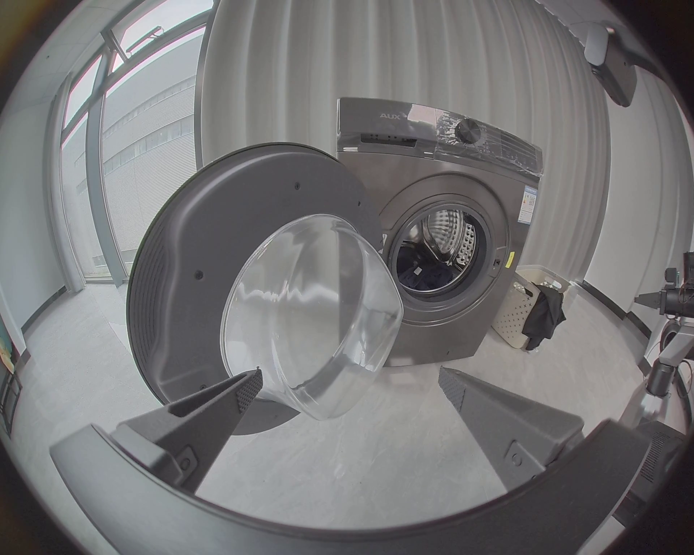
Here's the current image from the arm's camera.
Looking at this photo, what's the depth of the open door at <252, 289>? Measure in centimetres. 17.5
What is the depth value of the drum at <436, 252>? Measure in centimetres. 78.3
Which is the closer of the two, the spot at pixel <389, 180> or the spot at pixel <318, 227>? spot at pixel <318, 227>
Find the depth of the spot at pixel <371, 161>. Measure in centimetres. 36.1
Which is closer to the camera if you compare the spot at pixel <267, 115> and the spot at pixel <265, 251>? spot at pixel <265, 251>
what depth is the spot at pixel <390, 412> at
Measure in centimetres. 53.6
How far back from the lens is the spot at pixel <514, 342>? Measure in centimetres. 70.9
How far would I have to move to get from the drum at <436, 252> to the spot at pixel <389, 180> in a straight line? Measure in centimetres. 51.6
